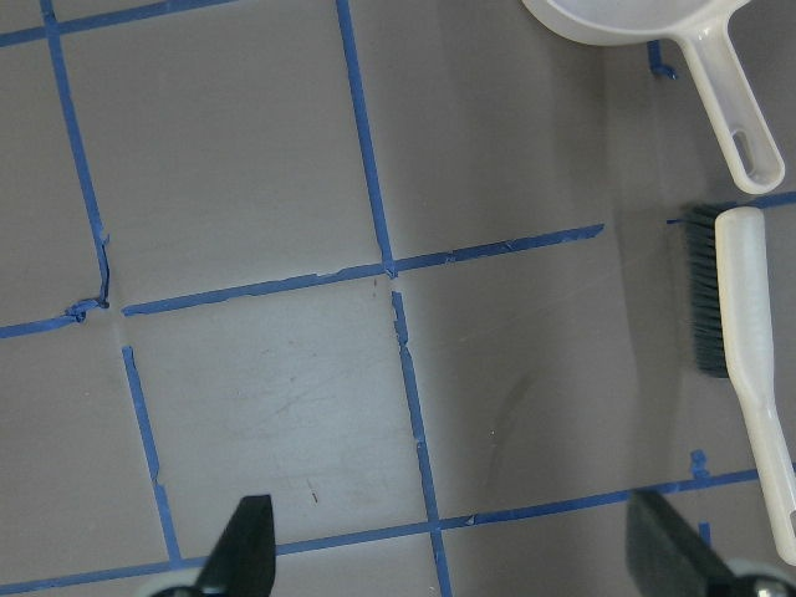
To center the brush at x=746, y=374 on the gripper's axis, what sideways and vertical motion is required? 264 mm right, then 34 mm down
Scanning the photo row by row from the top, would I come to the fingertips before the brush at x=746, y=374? no
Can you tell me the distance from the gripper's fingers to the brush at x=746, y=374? 399 mm
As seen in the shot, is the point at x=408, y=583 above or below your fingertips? below
